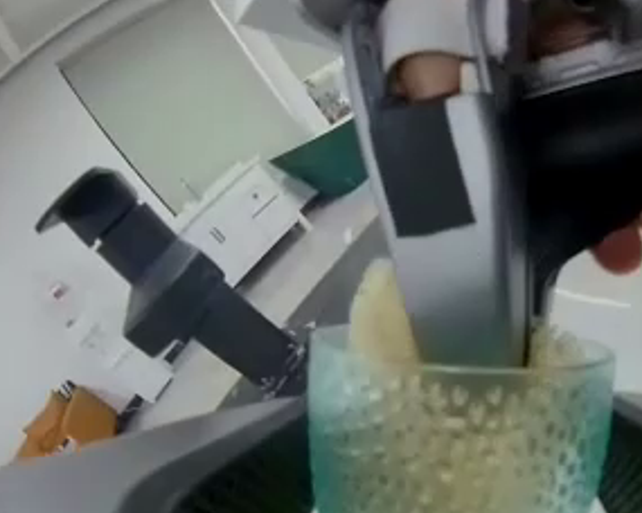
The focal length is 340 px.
Give the depth of pixel (192, 158) relative to the camera.
3.19 m
ok so pixel (172, 59) and pixel (228, 358), which one is further away from the camera in this shot
pixel (172, 59)
Tell me how far into the scene pixel (354, 194) sits, measured from the camera.
3.06 m
Depth estimate for pixel (275, 235), please.
2.99 m
Estimate how far from the lens pixel (235, 181) is.
2.80 m
Check whether the distance from the camera to pixel (246, 185) exceeds 6 m. Reply YES or NO.
NO
